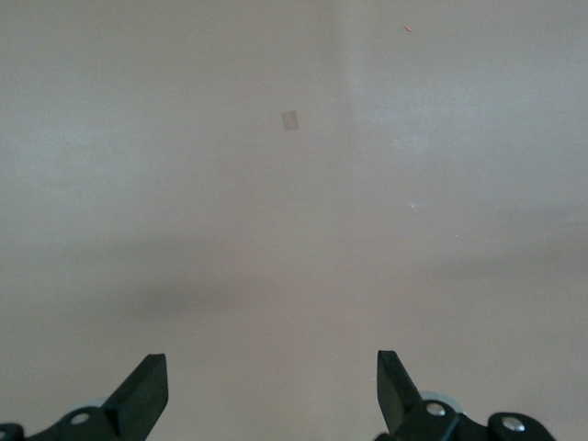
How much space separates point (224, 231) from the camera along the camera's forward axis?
0.594 metres

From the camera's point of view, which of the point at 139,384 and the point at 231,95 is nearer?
the point at 139,384

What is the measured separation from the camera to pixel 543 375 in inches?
25.18

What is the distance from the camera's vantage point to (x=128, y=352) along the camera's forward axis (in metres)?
0.622

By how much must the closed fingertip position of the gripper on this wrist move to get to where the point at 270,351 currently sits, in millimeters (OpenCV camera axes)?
(-36, 161, 461)

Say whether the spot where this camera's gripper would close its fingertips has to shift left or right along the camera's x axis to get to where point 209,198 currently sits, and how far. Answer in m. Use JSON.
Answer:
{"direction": "left", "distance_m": 0.134}

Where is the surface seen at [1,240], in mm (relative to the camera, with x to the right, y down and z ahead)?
(-493, 26, 589)

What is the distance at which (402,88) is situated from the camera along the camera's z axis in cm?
56.5

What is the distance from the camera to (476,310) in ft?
2.034

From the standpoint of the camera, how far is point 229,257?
60.0 cm

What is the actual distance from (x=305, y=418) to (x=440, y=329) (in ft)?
0.958

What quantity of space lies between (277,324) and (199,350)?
144 mm

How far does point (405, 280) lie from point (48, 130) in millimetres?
637

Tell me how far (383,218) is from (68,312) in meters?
0.564

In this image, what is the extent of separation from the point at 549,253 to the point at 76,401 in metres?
0.873

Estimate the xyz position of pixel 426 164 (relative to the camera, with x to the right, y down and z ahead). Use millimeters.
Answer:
(213, -98, 583)

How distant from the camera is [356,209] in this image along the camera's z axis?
23.30 inches

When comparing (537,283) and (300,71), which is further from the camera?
(537,283)

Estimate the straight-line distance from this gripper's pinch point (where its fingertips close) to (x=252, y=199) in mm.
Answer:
439

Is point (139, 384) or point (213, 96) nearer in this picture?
point (139, 384)

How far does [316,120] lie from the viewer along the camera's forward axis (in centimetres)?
57.0

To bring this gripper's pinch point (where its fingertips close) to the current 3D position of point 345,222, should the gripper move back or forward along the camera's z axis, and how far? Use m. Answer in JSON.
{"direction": "forward", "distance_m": 0.430}

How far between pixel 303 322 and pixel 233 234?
0.635ft

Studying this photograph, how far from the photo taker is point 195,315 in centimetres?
61.4

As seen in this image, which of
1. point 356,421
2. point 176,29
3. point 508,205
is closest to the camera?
point 176,29

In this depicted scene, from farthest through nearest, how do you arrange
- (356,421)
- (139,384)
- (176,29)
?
(356,421)
(176,29)
(139,384)

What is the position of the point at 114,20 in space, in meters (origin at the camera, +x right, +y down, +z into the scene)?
(-0.281, -0.314, 0.543)
